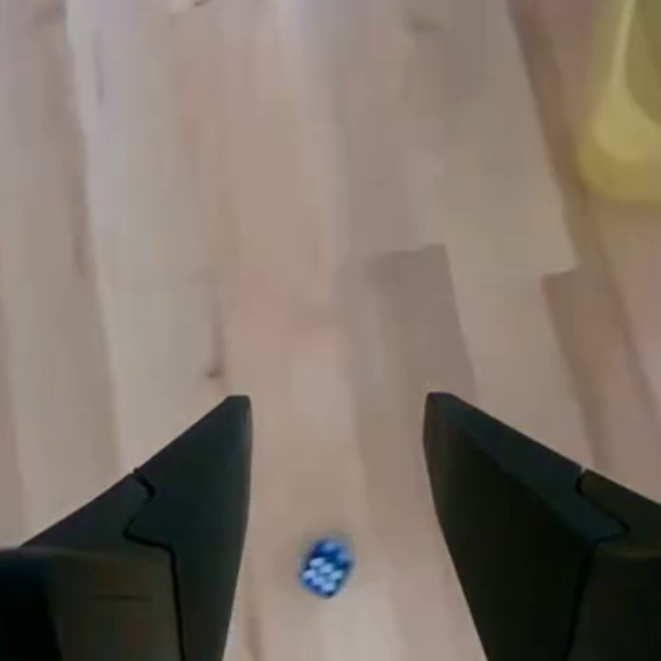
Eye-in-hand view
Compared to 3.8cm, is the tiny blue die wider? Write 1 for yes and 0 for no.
0
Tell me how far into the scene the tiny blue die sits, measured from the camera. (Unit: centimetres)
19.9
